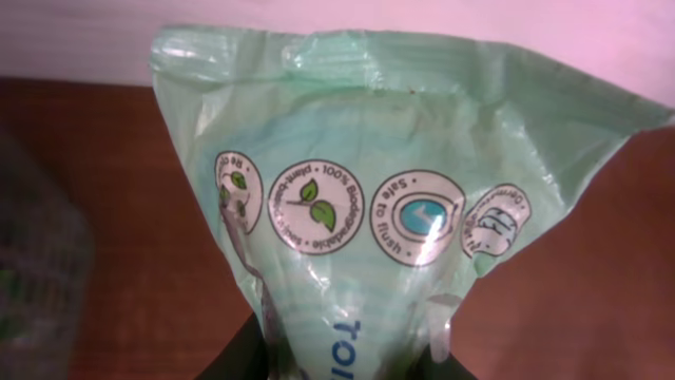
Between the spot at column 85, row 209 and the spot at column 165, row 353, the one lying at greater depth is the spot at column 85, row 209.
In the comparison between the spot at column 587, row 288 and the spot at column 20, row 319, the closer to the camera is the spot at column 20, row 319.
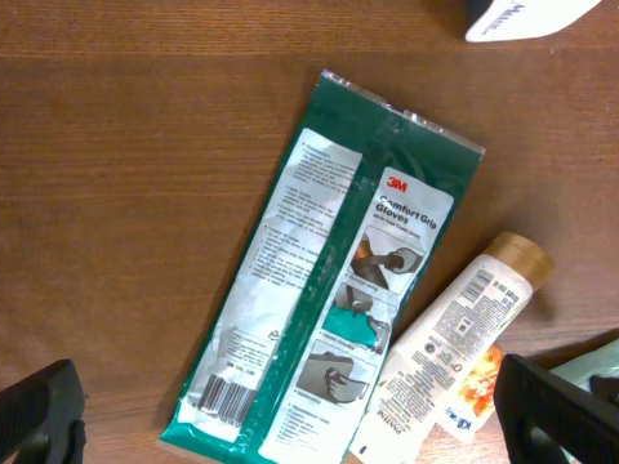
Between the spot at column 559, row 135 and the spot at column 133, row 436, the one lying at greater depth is the spot at column 559, row 135.
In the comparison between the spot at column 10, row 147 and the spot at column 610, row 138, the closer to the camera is the spot at column 10, row 147.
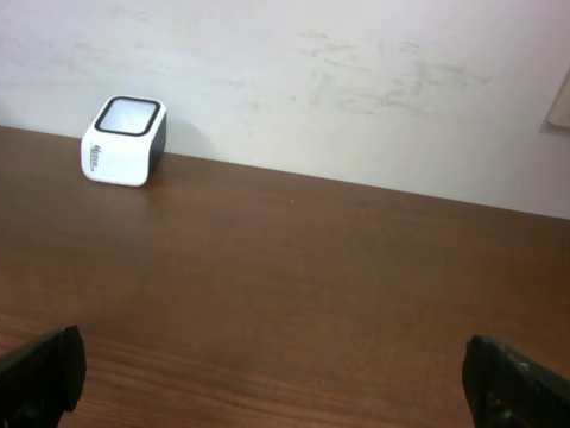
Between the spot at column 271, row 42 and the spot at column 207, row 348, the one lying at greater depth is the spot at column 271, row 42.
